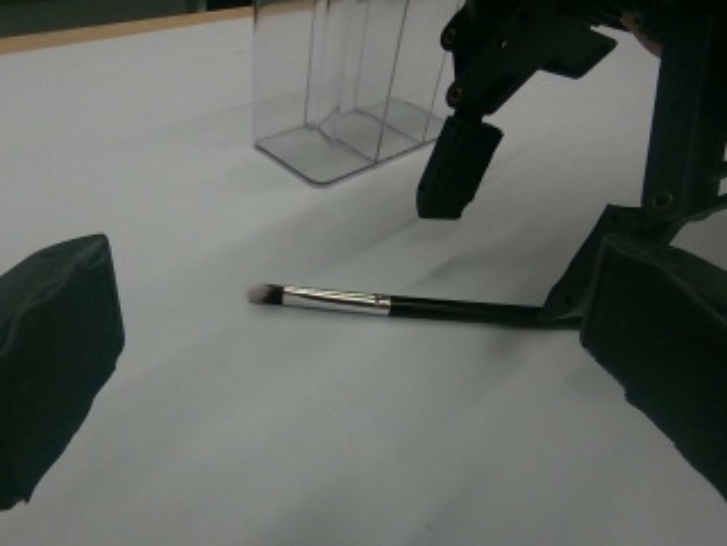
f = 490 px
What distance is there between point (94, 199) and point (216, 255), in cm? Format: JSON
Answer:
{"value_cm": 7.3}
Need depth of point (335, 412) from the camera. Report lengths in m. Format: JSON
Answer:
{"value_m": 0.161}
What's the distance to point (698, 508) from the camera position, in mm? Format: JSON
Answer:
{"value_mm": 159}
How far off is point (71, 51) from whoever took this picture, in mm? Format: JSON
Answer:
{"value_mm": 350}
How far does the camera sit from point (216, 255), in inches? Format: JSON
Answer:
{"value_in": 8.2}
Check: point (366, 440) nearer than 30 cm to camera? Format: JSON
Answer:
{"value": true}
